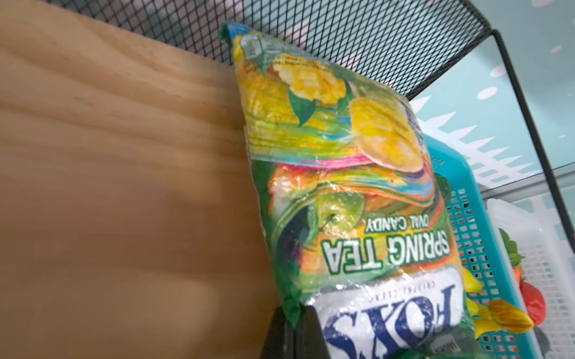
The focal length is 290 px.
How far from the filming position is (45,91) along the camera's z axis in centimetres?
9.0

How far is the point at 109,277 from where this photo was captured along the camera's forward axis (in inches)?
3.37

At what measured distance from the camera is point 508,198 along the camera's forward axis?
0.628 m

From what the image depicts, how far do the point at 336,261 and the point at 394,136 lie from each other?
0.061m

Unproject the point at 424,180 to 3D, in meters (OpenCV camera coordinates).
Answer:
(0.062, 0.000, 0.129)

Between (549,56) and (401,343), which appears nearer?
(401,343)

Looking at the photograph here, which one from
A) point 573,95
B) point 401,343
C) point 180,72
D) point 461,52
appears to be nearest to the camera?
point 401,343

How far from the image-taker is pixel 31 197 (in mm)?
81

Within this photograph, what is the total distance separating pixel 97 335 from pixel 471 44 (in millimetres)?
219

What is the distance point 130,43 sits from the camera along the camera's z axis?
0.112m

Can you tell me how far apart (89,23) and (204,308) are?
105 mm

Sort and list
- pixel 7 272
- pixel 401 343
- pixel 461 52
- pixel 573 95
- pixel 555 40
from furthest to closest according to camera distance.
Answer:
pixel 573 95 > pixel 555 40 > pixel 461 52 > pixel 401 343 > pixel 7 272

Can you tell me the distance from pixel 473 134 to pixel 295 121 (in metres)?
0.416

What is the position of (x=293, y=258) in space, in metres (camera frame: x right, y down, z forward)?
(0.002, 0.022, 0.088)

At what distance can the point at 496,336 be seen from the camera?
0.398 metres

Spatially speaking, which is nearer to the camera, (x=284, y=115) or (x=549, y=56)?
(x=284, y=115)

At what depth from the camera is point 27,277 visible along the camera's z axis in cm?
7.6

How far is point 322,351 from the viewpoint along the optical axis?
0.071 m

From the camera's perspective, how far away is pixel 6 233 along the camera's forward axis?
0.076 metres

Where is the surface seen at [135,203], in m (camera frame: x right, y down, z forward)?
(-0.050, 0.007, 0.096)

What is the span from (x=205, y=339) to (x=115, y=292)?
0.031 metres

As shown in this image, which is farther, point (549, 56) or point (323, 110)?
point (549, 56)

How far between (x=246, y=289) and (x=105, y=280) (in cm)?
4.6
